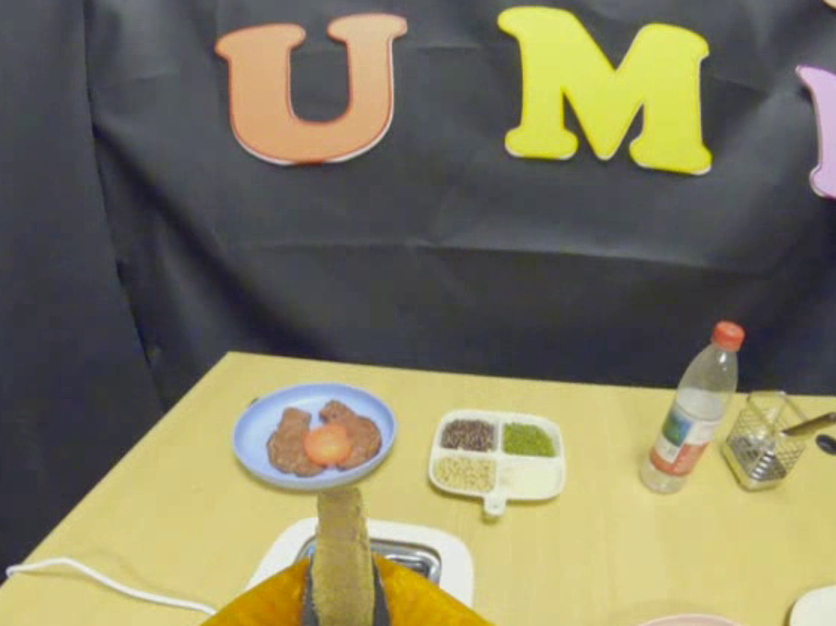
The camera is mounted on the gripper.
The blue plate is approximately 20 cm in width.
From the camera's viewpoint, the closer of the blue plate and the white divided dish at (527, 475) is the white divided dish.
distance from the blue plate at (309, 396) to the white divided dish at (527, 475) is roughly 32 cm
